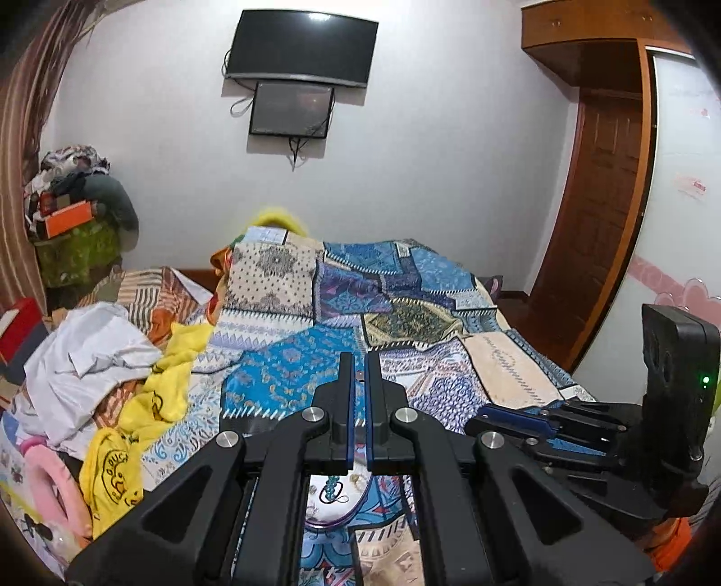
**Find the depth of the spot at 533,244.**
6.6 ft

**Of the two, the spot at 539,334 and the spot at 304,162, which is closest to the camera?**
The spot at 304,162

**Give the depth of the spot at 131,243 relative to the camera.**
4.1 ft

**Which is farther from the spot the photo was taken from, the spot at 193,235 or the spot at 467,250?**
The spot at 467,250

**need distance the spot at 193,235 to the spot at 539,334**
8.2 ft

